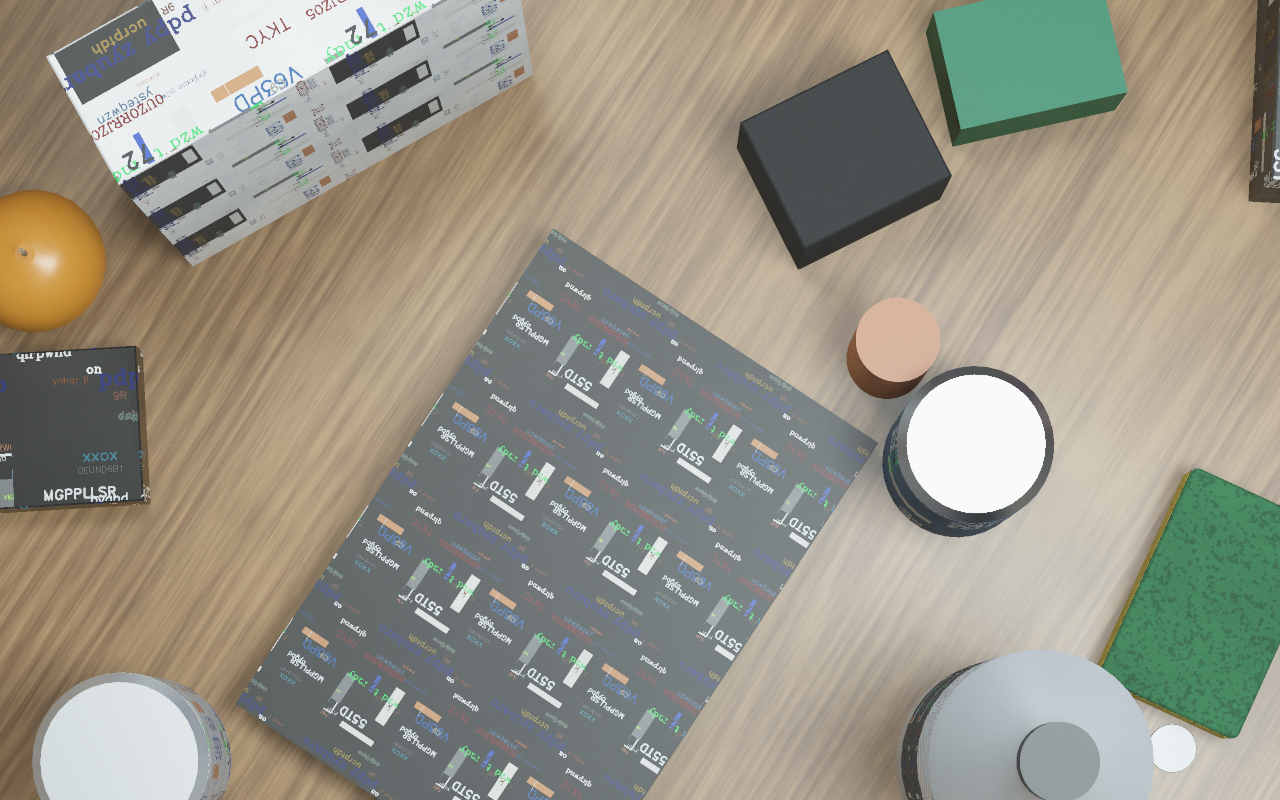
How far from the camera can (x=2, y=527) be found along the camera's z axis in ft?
6.518

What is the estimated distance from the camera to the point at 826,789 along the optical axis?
77.82 inches

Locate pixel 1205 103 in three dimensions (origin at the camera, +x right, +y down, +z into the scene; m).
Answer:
(0.253, -0.133, 2.001)

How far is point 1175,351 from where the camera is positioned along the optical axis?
199.2 centimetres

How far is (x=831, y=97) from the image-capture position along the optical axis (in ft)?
6.295

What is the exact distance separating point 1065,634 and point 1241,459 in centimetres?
11.1

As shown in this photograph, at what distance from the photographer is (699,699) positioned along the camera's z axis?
6.388ft

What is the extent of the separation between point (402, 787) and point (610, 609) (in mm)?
119

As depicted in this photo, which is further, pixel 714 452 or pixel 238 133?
pixel 714 452

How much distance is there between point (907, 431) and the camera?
1867 millimetres

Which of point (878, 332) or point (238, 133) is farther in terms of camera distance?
point (878, 332)

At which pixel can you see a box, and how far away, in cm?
(842, 159), 191.6 cm

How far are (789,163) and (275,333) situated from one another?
0.250m

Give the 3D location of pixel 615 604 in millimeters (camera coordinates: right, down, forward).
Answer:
(-11, 89, 1951)

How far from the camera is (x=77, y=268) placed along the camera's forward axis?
6.384 ft

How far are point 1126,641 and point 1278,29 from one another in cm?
27.3

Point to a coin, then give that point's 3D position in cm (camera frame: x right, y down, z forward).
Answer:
(1173, 748), at (23.6, 15.4, 197.6)

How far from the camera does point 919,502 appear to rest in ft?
6.163
